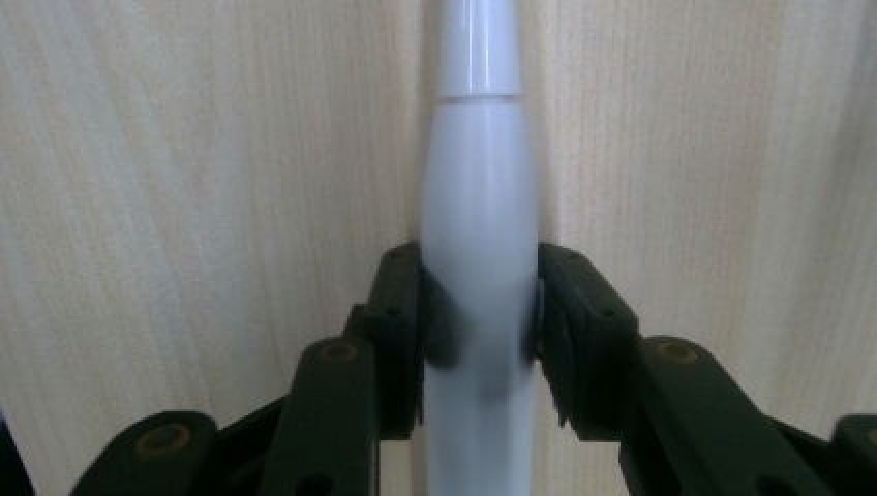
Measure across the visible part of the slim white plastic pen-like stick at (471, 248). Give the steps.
True size ≈ 2.2 cm
Edges: (422, 248), (536, 248)
Apparent size = 536 − 422 = 114 px
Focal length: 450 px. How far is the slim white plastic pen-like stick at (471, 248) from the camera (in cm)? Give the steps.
Depth = focal length × true size ÷ apparent size = 450 × 2.2 ÷ 114 = 8.7 cm
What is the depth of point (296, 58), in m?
0.098
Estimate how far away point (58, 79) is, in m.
0.098
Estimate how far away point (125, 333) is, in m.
0.118
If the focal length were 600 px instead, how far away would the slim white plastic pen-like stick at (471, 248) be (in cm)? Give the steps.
Depth = focal length × true size ÷ apparent size = 600 × 2.2 ÷ 114 = 11.6 cm
